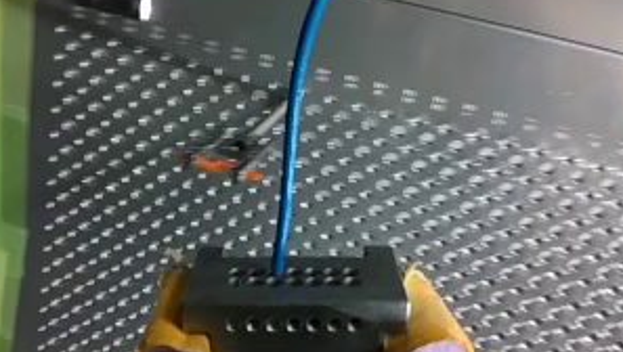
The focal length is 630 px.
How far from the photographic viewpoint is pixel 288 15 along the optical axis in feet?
1.40

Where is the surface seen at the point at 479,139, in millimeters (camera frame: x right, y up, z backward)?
(112, 24, -430)

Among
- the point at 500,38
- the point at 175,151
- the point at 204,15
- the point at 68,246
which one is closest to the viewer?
the point at 500,38

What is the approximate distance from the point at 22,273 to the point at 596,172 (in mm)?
453

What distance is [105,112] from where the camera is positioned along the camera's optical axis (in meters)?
0.47

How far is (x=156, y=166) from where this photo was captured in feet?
1.56

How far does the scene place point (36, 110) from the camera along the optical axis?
18.78 inches

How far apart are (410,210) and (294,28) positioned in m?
0.15

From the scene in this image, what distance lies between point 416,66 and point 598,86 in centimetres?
11.3

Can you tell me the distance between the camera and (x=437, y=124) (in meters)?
0.43

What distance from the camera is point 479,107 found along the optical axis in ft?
1.39

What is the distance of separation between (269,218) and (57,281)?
0.652 feet

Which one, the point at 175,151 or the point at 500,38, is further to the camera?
the point at 175,151

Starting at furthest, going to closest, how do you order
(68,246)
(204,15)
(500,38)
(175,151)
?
(68,246) > (175,151) > (204,15) > (500,38)

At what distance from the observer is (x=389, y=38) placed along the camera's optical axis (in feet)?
1.38

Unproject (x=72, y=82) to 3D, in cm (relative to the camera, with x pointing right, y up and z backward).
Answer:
(-17.7, 6.9, -46.5)

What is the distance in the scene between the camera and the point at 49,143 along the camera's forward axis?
484 millimetres

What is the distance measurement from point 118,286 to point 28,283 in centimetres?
8.4

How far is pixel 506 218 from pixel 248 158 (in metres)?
0.22

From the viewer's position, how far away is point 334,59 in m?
0.43

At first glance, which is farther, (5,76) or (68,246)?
(68,246)

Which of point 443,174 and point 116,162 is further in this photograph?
point 116,162

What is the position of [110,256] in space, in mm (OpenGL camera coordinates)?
(-164, -66, -506)
